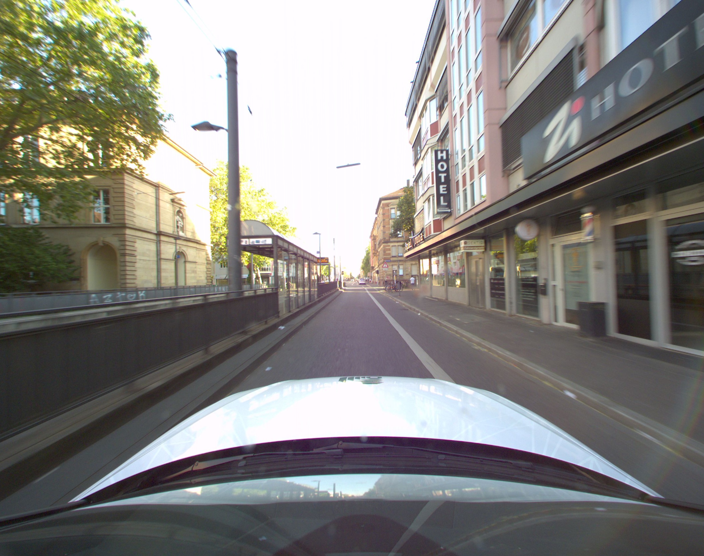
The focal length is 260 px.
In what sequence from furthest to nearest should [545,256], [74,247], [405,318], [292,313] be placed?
[74,247] > [405,318] > [292,313] > [545,256]

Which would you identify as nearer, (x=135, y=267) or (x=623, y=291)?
(x=623, y=291)

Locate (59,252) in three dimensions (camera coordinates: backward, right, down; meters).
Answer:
(-21.04, -23.75, -1.92)

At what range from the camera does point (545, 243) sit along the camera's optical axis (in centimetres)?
732

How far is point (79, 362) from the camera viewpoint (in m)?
2.33

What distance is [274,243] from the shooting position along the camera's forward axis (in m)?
8.21

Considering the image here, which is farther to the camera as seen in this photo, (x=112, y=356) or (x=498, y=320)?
(x=498, y=320)

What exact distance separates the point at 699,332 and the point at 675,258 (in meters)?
2.68

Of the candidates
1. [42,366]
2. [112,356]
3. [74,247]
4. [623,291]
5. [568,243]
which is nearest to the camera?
[42,366]

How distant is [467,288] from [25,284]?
95.7 ft

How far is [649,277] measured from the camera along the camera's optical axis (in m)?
4.72

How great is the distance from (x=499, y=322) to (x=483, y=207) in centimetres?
411

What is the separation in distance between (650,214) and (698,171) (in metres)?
0.80

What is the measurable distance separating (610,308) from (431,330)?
13.1ft

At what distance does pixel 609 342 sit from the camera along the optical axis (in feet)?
17.2

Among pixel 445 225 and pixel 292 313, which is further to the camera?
pixel 445 225

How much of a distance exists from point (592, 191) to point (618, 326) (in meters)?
2.74

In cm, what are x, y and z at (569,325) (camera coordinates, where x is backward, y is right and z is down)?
(-662, 535, 123)

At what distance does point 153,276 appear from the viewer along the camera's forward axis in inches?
969

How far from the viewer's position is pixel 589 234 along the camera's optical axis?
569 centimetres

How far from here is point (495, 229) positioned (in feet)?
30.1

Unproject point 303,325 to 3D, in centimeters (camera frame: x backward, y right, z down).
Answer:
(-878, -179, 160)

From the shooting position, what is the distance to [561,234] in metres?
6.80
